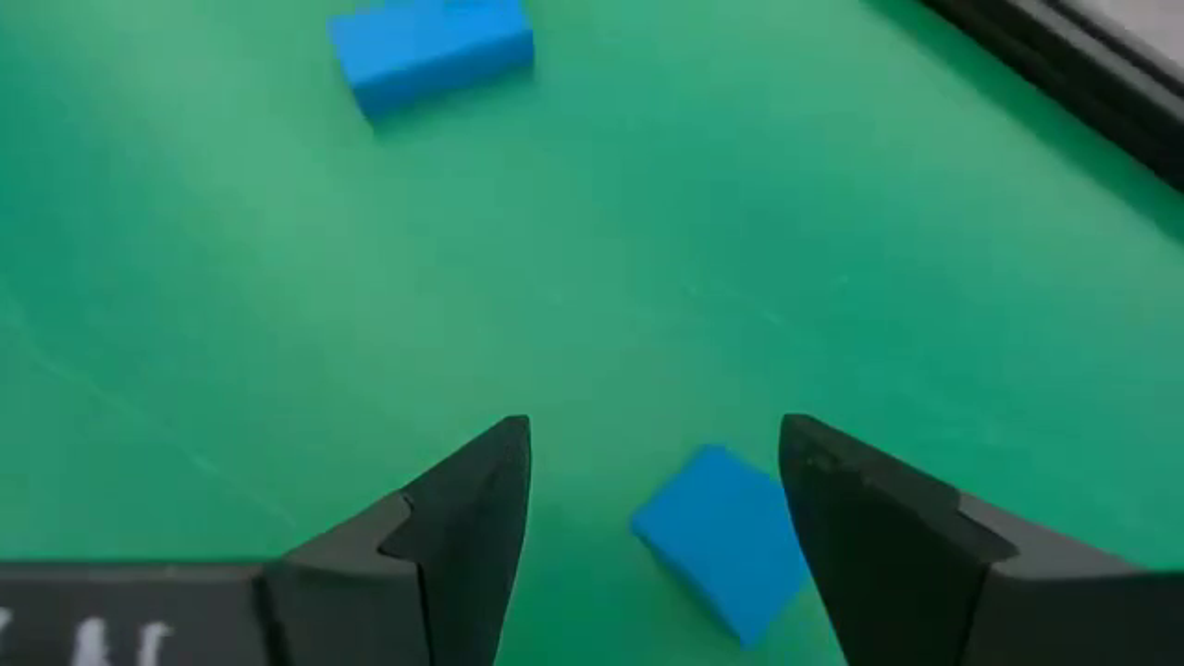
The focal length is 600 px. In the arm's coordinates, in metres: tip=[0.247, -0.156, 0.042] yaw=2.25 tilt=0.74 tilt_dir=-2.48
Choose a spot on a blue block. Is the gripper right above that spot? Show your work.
Blue block: pixel (726, 542)
Where the gripper would land: (632, 479)
Gap right in the image ≈ 0.022 m
Gap up in the image ≈ -0.016 m
Image right, in the arm's axes = (cos(yaw), sin(yaw)) = (cos(2.25), sin(2.25)) = (-0.628, 0.778)
Image up, in the arm's axes = (-sin(yaw), cos(yaw)) = (-0.778, -0.628)
Move = gap right × image right + gap up × image up = 0.022 × (-0.628, 0.778) + (-0.016) × (-0.778, -0.628) = (-0.001, 0.027) m
New position = tip + move = (0.247, -0.156) + (-0.001, 0.027) = (0.246, -0.129) m
Length of the move = √((-0.001)² + 0.027²) = 0.027 m
Lined up (within 0.02 m)? 0.027 ≥ 0.02, so no
